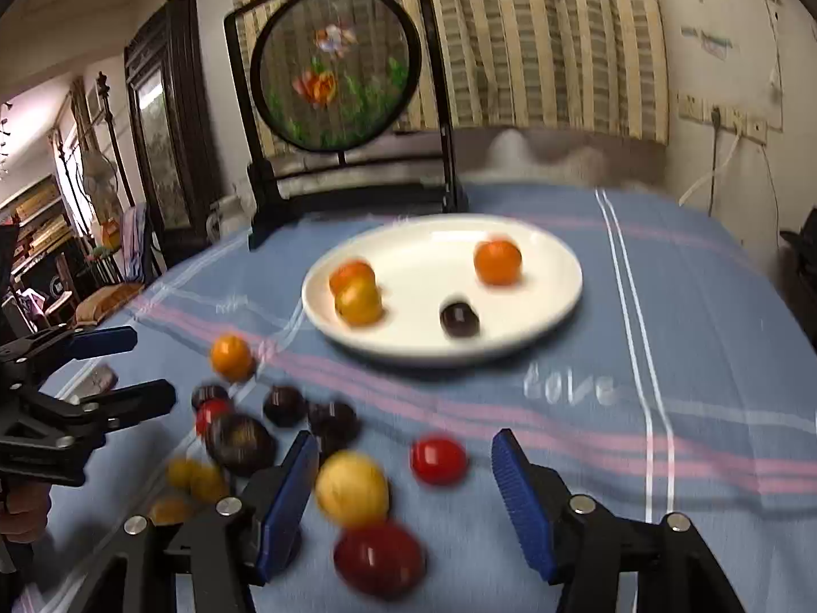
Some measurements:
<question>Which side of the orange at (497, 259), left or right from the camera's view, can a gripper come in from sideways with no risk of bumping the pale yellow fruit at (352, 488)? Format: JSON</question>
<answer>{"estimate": "right"}</answer>
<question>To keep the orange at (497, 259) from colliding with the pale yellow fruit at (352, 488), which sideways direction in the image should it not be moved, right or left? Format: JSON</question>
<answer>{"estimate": "left"}</answer>
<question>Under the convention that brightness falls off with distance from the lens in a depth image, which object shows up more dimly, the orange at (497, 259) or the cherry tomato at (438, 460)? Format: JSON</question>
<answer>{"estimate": "the orange"}</answer>
